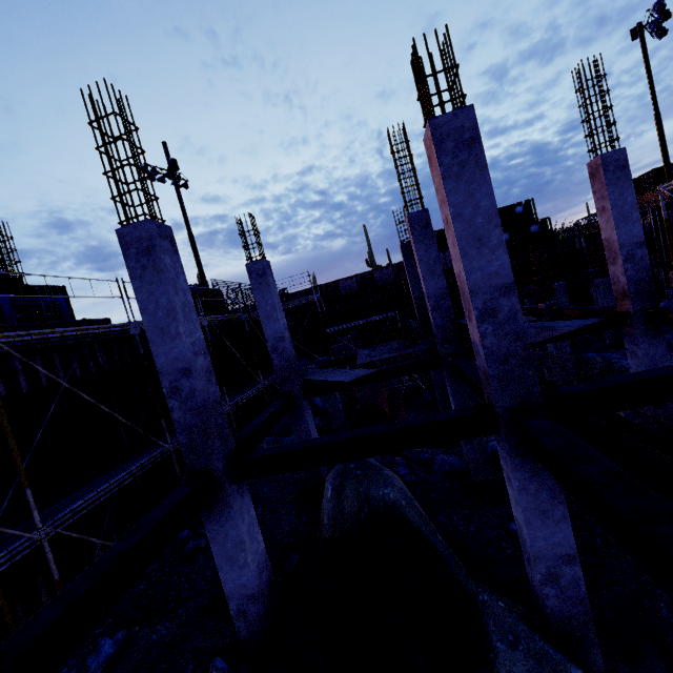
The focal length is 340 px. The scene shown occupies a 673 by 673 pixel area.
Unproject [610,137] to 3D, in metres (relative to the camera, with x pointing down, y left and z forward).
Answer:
(-5.10, -7.01, 8.62)

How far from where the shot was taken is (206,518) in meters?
5.68

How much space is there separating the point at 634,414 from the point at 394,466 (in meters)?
7.63

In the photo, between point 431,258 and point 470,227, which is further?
point 431,258

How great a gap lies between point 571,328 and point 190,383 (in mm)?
9055

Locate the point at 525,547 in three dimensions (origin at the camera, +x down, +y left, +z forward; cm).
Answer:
(330, -296, 527)

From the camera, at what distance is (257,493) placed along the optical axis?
11.8m

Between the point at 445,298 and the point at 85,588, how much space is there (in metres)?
9.07

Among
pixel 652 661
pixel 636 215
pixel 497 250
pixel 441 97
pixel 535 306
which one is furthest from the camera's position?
pixel 535 306

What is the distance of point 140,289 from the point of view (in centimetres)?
543

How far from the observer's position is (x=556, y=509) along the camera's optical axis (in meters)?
4.82

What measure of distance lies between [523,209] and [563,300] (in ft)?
58.1

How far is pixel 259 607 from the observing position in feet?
18.7

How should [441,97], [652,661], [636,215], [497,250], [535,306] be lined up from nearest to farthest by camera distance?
[497,250] → [441,97] → [652,661] → [636,215] → [535,306]

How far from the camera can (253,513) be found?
6160 millimetres

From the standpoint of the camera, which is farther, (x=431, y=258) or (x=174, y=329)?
(x=431, y=258)

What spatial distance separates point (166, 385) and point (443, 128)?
18.5ft

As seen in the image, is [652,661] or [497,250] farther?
[652,661]

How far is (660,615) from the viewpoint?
5.91 m

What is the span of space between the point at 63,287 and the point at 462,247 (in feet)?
87.9

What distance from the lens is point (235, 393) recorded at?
17500mm

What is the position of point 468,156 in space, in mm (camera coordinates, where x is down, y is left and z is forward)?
(-2422, -1773, 4520)

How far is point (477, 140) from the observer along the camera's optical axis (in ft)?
14.7
